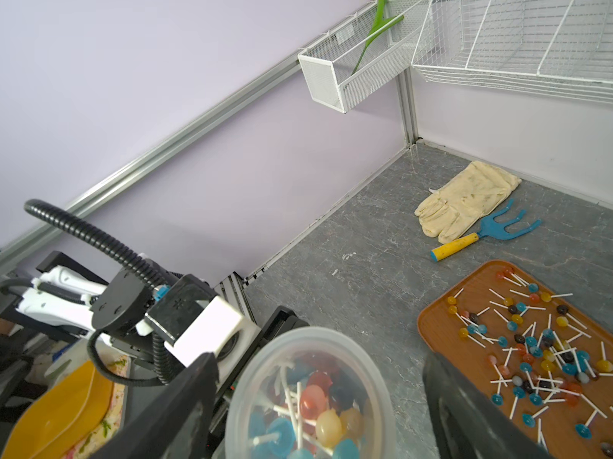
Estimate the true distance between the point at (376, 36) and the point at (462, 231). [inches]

Approx. 17.9 inches.

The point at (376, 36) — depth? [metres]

Approx. 0.566 metres.

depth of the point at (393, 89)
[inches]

Approx. 29.7 inches.

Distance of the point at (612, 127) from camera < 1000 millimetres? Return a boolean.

True

